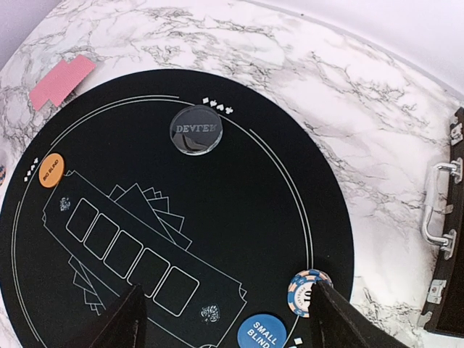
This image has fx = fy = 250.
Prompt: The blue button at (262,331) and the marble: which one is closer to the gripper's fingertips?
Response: blue button

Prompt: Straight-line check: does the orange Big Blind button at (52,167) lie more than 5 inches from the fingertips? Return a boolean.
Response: true

